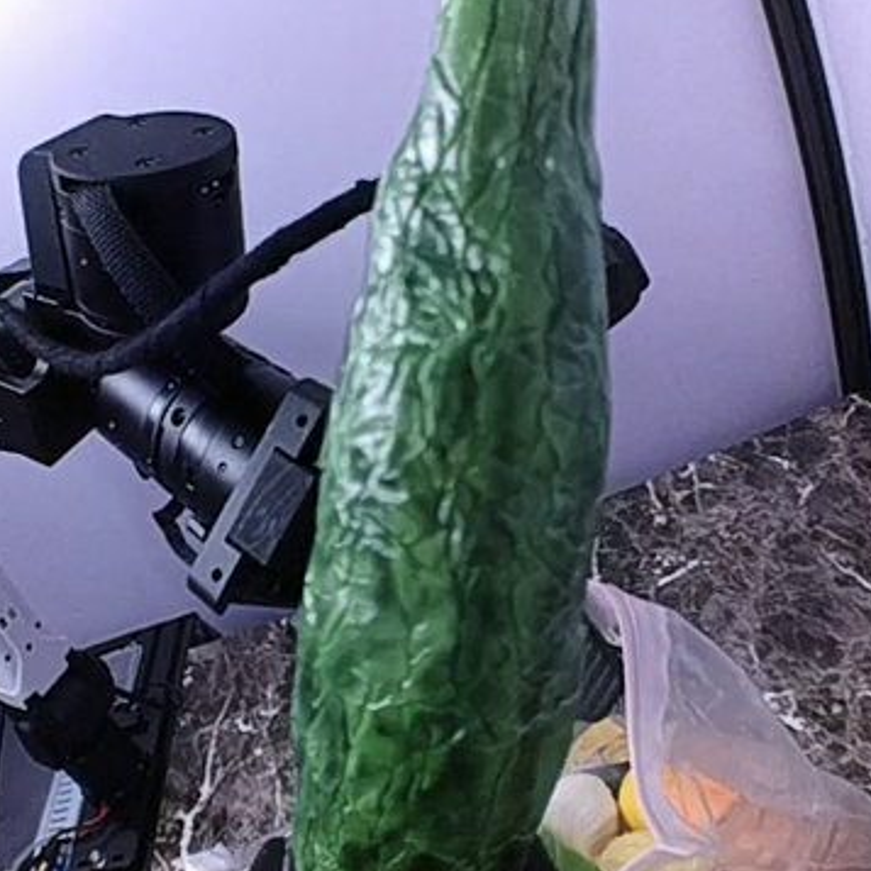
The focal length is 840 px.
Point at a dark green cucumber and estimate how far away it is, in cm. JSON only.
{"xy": [464, 450], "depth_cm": 6.6}
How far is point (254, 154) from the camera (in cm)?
63.6
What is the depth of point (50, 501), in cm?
79.0
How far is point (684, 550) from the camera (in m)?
0.649
